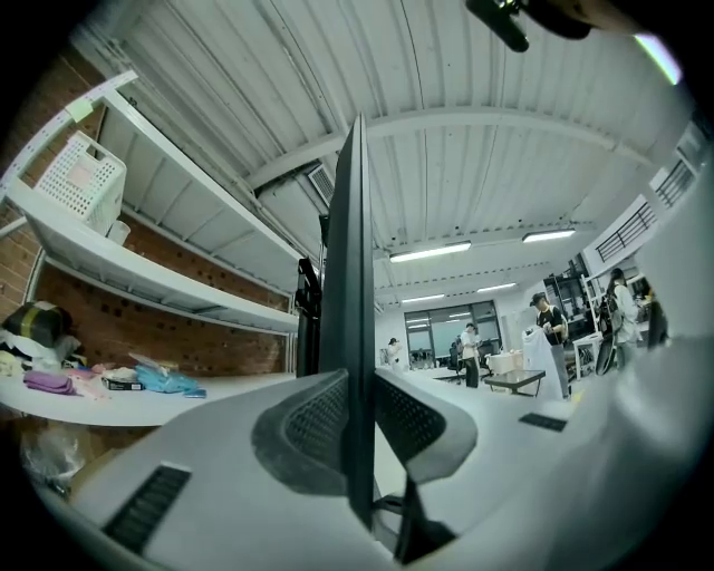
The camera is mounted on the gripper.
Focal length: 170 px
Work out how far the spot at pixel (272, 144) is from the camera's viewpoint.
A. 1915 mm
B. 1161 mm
B
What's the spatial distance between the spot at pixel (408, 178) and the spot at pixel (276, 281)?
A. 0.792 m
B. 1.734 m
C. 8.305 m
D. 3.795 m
B
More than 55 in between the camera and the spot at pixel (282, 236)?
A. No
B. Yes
B
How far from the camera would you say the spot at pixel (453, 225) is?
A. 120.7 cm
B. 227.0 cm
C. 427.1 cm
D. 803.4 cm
B
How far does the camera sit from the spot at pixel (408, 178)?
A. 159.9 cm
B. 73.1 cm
A
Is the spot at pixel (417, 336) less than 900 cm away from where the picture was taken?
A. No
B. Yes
B
